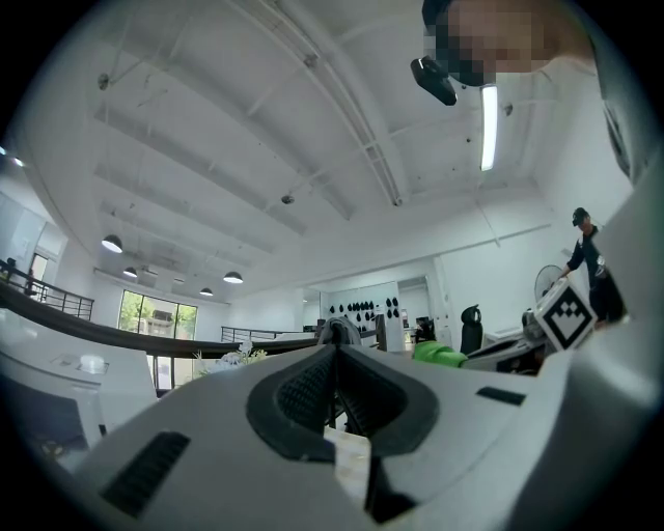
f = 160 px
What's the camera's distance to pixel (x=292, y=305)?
roughly 418 cm

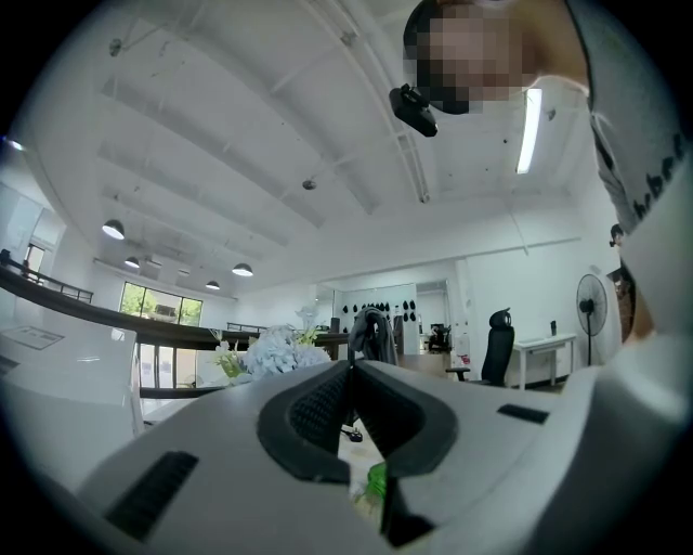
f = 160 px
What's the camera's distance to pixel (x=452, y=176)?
roughly 229 cm

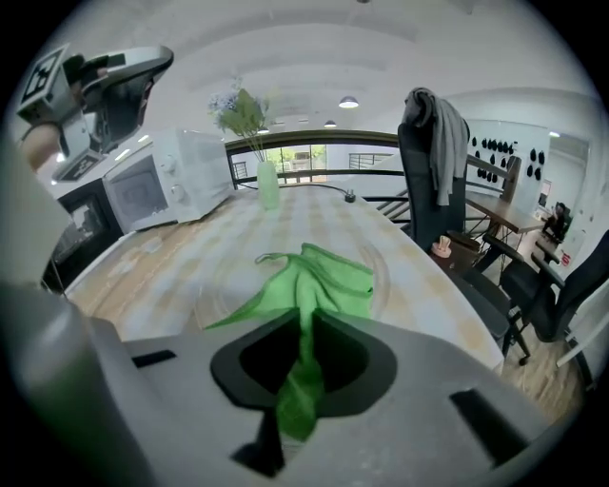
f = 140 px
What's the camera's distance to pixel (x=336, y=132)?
roughly 67 cm

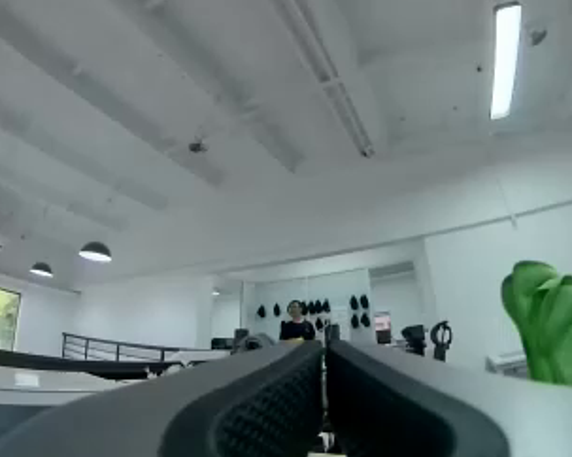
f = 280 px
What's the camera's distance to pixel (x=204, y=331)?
roughly 464 cm

